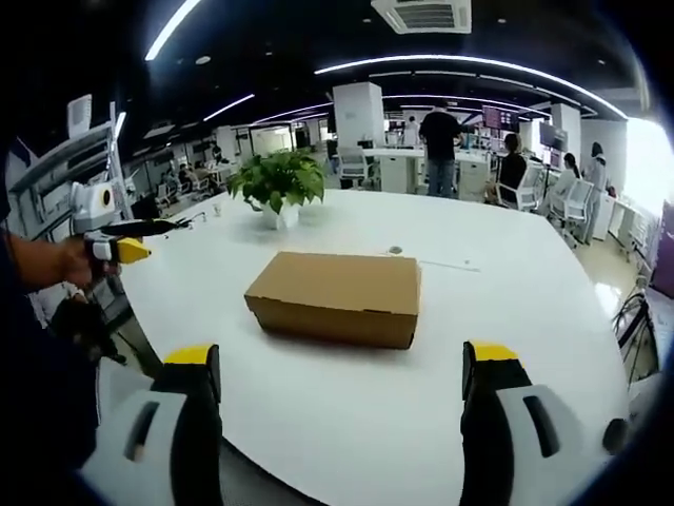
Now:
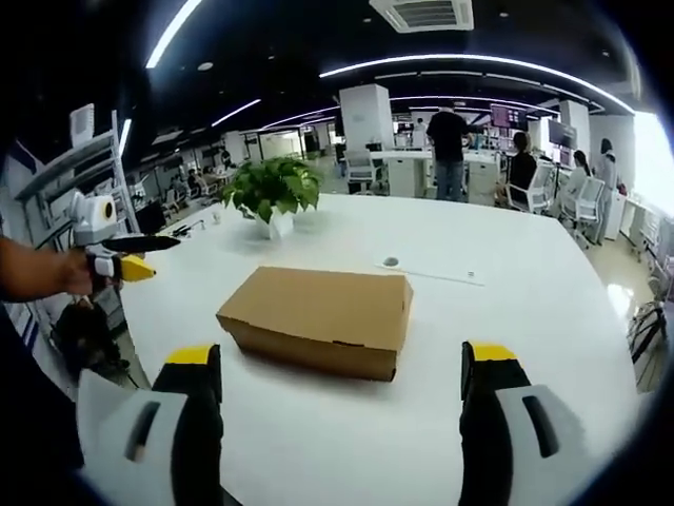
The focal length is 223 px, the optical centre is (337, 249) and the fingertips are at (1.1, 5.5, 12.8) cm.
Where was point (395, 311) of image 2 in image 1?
[412, 285]
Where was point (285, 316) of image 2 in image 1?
[315, 292]
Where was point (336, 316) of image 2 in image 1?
[361, 291]
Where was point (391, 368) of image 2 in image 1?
[410, 335]
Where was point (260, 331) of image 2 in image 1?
[291, 307]
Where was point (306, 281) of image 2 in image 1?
[328, 263]
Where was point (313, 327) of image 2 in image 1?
[341, 300]
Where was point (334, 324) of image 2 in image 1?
[360, 297]
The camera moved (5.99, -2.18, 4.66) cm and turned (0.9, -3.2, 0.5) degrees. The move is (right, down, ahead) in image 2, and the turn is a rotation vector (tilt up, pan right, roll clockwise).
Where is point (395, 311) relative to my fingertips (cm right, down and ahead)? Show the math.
Same point in image 1: (412, 285)
Lens distortion: small
Without the rotation = (412, 285) rotated by (-0.9, 3.2, -0.5) degrees = (427, 289)
Parallax in x = 427 - 395 = 32 px
Pixels from centre = 427 - 337 = 90 px
Depth = (focal length * move right - pixels from centre * move ahead) / parallax = (223 * 5.99 - 90 * 4.66) / 32 = (1335.77 - 419.4) / 32 = 916.37 / 32 = 28.6 cm
Right of the camera ≈ 7.8 cm
Down from the camera ≈ 8.5 cm
Offset = (right, down, depth) - fingertips = (7.8, 8.5, 28.6) - (1.1, 5.5, 12.8) = (6.7, 3.0, 15.8) cm
Between the fingers? no
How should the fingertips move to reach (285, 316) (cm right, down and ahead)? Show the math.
Same point in image 1: (315, 292)
Lens distortion: small
Without the rotation = (315, 292) rotated by (-0.9, 3.2, -0.5) degrees = (328, 296)
Parallax in x = 328 - 285 = 43 px
Pixels from centre = 328 - 337 = -9 px
Depth = (focal length * move right - pixels from centre * move ahead) / parallax = (223 * 5.99 - (-9) * 4.66) / 43 = (1335.77 - (-41.94)) / 43 = 1377.71 / 43 = 32.0 cm
Right of the camera ≈ -7.9 cm
Down from the camera ≈ 10.3 cm
Offset = (right, down, depth) - fingertips = (-7.9, 10.3, 32.0) - (1.1, 5.5, 12.8) = (-9.0, 4.8, 19.2) cm
Between the fingers? no
